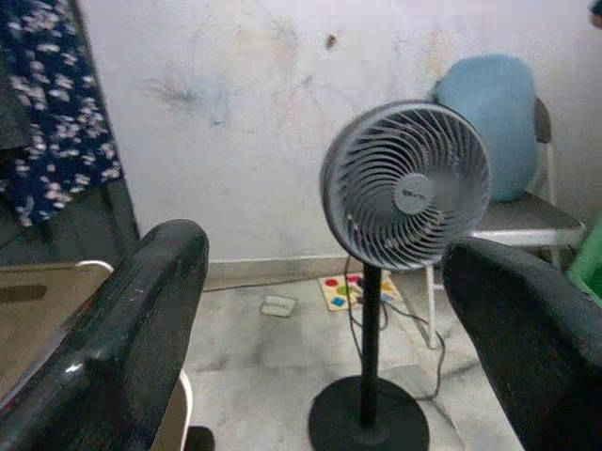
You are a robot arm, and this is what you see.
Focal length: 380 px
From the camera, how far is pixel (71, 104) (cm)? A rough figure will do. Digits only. 95
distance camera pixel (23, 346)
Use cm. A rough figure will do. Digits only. 28
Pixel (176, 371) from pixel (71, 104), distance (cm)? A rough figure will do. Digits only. 108
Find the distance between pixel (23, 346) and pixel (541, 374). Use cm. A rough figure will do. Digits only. 33
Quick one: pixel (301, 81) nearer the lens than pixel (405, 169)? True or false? false
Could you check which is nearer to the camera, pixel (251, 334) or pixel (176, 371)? pixel (176, 371)
